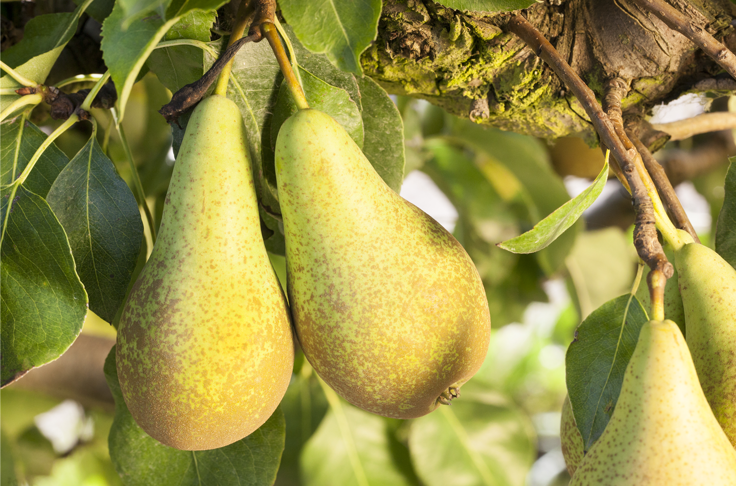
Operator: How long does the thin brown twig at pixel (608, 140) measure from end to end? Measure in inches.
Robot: End to end, the thin brown twig at pixel (608, 140) spans about 3.9 inches.
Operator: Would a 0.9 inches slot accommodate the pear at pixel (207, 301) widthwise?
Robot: No
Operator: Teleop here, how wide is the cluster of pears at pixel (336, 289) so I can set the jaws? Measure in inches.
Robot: The estimated width of the cluster of pears at pixel (336, 289) is 4.7 inches.
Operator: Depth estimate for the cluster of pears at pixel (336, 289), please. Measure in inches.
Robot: Measured from the camera, the cluster of pears at pixel (336, 289) is 9.7 inches away.
